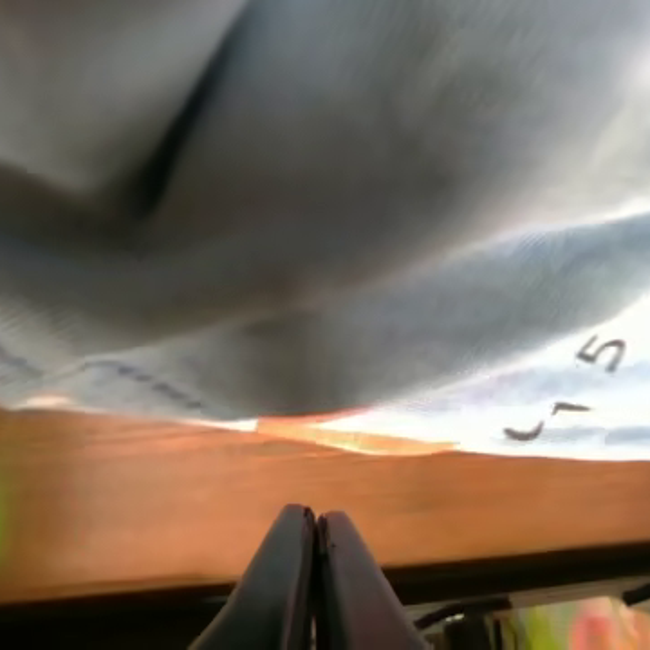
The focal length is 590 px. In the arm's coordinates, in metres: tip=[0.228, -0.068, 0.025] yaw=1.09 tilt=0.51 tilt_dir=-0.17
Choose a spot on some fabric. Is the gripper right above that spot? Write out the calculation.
Fabric: at (230, 210)
Spot straight below the gripper: (283, 345)
Gap right in the picture ~ -0.006 m
Gap up in the picture ~ 0.046 m
Picture right, in the arm's axes = (cos(yaw), sin(yaw)) = (cos(1.09), sin(1.09)) = (0.462, 0.887)
Picture up, in the arm's axes = (-sin(yaw), cos(yaw)) = (-0.887, 0.462)
Move = gap right * picture right + gap up * picture up = -0.006 * (0.462, 0.887) + 0.046 * (-0.887, 0.462) = (-0.044, 0.016) m
Target = tip + move = (0.228, -0.068) + (-0.044, 0.016) = (0.184, -0.052) m
Length of the move = sqrt((-0.044)**2 + 0.016**2) = 0.047 m
Lined up (within 0.02 m)? 0.047 >= 0.02, so no
